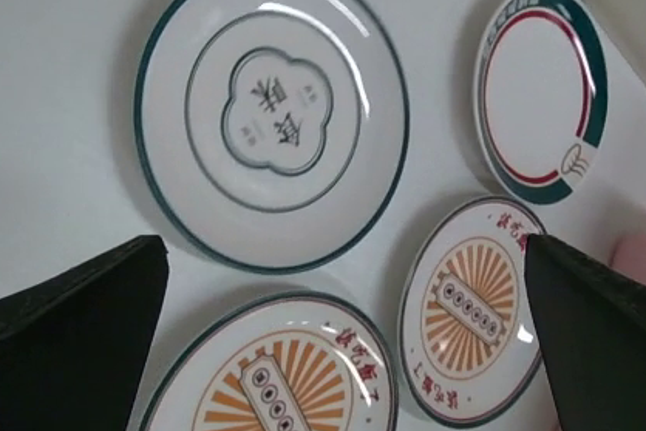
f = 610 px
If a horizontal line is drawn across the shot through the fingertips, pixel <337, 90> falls above it.
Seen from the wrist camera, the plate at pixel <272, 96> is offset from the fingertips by 0.05 m to the left.
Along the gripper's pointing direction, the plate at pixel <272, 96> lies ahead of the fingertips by 0.18 m.
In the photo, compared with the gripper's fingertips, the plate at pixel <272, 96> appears higher.
